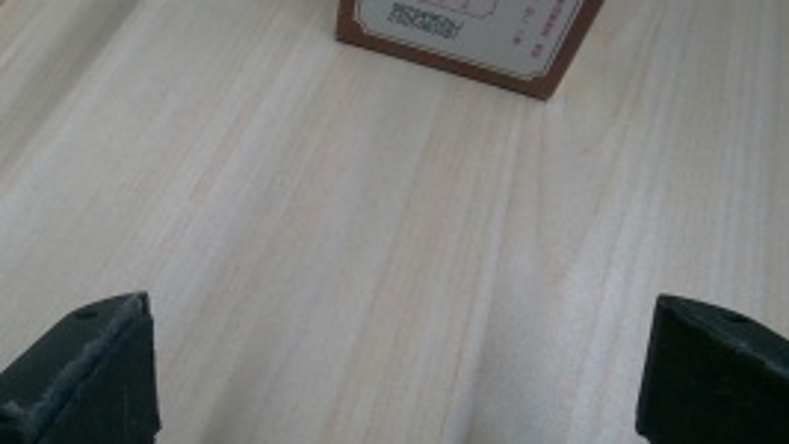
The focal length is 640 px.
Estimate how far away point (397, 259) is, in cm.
14.5
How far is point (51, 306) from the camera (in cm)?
13.1
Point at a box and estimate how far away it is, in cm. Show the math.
Location: (474, 4)
Edge pixels: (338, 17), (592, 17)
Span in pixels = 592 - 338 = 254 px
Real span: about 6.2 cm
Distance = focal length * real span / span in pixels = 640 * 6.2 / 254 = 15.6 cm
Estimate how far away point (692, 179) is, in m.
0.17
